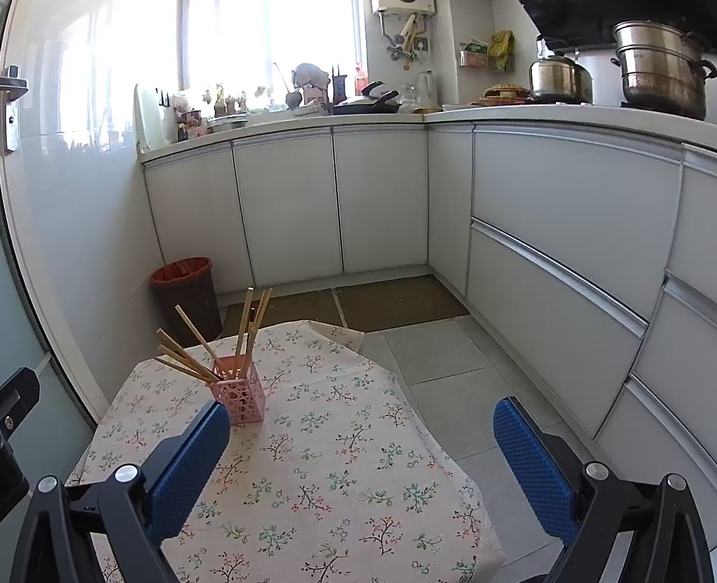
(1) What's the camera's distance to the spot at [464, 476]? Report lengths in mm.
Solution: About 416 mm
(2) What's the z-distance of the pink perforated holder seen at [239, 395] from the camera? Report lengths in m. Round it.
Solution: About 0.49 m
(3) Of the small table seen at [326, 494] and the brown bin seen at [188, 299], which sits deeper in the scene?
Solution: The brown bin
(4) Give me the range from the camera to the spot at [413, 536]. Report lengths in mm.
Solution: About 319 mm
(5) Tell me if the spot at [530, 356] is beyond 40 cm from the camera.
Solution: Yes
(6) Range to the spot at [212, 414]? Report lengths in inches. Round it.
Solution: About 4 in
